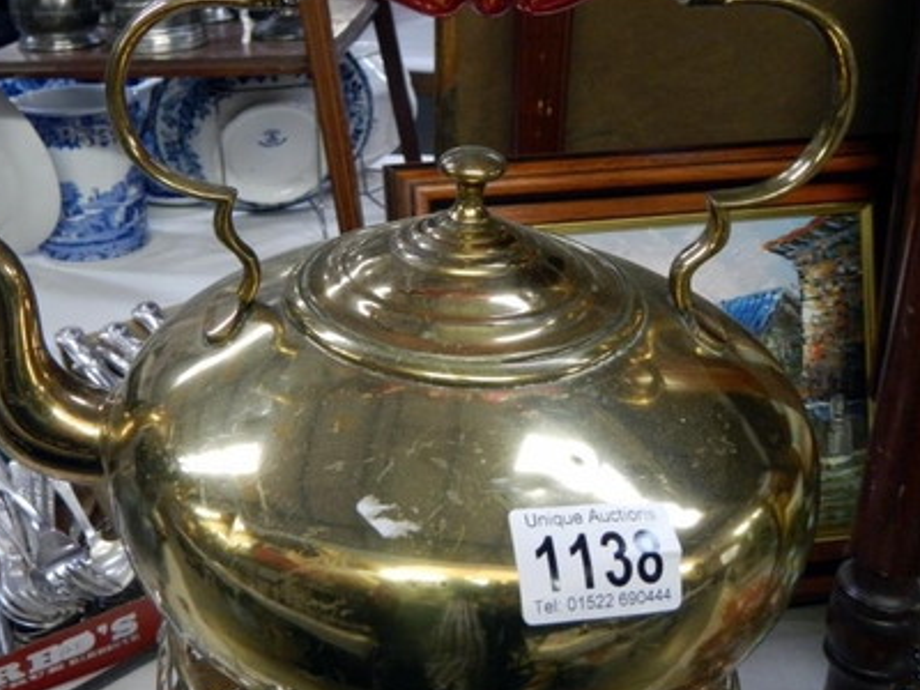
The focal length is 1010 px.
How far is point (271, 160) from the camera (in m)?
1.451
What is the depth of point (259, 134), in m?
1.401
